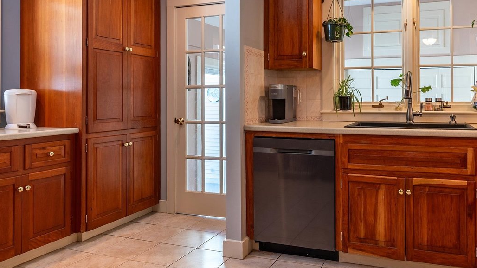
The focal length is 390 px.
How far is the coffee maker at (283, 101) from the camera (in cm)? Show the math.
Opposite edges: (283, 84), (283, 123)
True size ≈ 30.7 cm
Apparent size = 123 - 84 = 39 px
Depth = focal length * true size / apparent size = 390 * 30.7 / 39 = 307.0 cm
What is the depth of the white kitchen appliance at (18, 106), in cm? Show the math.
Opposite edges: (20, 88), (20, 128)
True size ≈ 30.5 cm
Apparent size = 128 - 88 = 40 px
Depth = focal length * true size / apparent size = 390 * 30.5 / 40 = 297.4 cm
